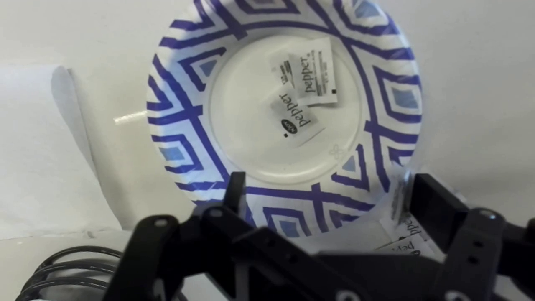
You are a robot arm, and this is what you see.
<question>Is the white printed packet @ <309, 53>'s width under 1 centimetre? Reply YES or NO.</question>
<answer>NO.</answer>
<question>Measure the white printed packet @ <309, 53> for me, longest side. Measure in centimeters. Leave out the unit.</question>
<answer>3.6</answer>
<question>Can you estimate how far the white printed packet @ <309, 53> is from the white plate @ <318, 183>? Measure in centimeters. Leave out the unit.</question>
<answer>8.3</answer>
